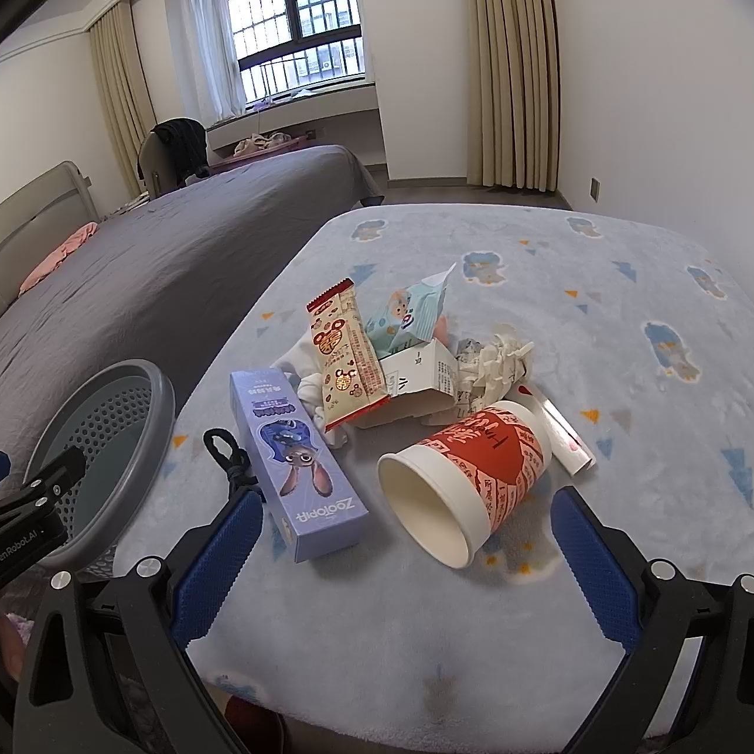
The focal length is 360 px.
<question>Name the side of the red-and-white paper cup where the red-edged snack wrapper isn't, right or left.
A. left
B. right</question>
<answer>B. right</answer>
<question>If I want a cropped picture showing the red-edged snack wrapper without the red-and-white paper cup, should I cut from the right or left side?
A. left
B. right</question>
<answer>B. right</answer>
